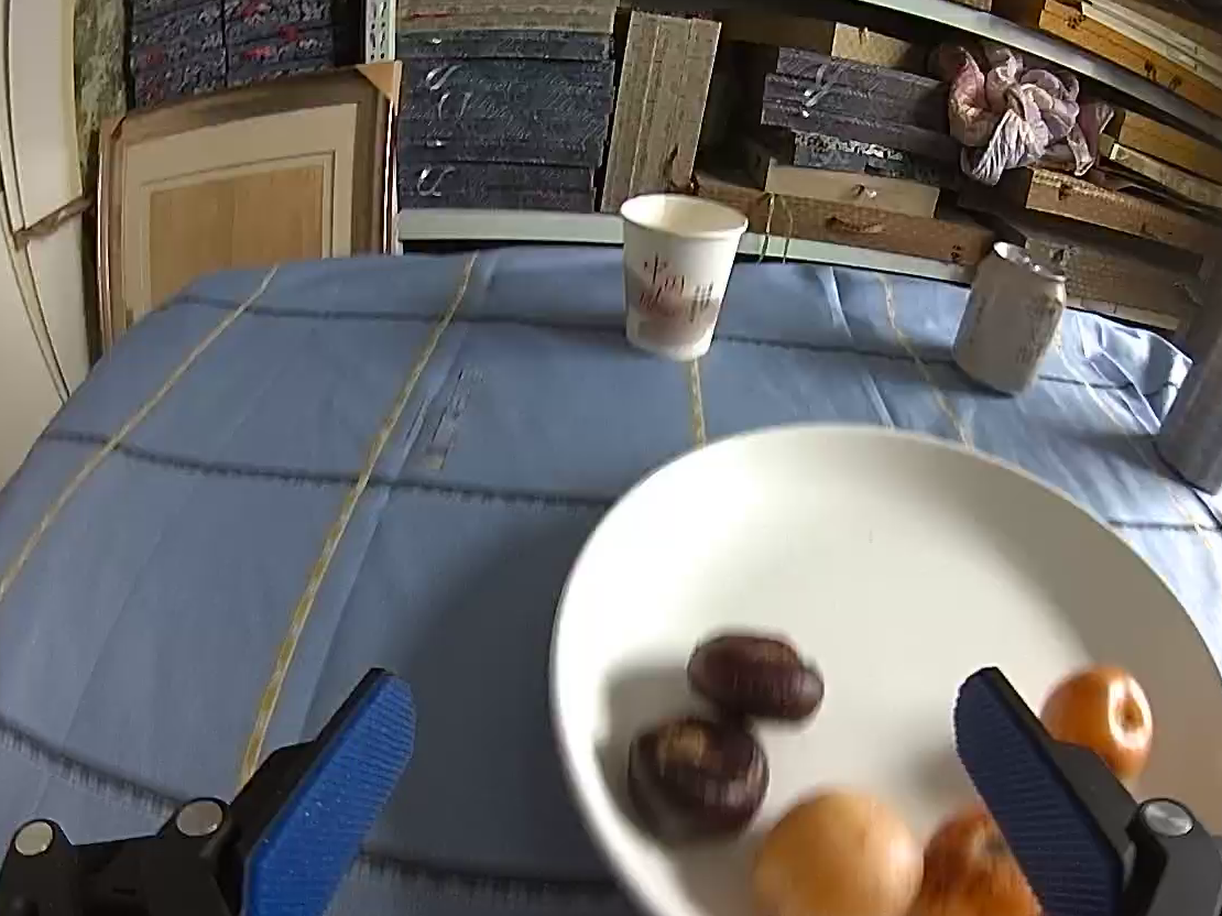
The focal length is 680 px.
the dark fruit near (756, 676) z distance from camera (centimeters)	19.1
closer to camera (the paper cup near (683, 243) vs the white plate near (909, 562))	white plate
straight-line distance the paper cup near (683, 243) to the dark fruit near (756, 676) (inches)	9.5
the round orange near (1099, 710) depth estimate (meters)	0.179
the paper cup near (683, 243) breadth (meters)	0.060
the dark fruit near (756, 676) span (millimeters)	41
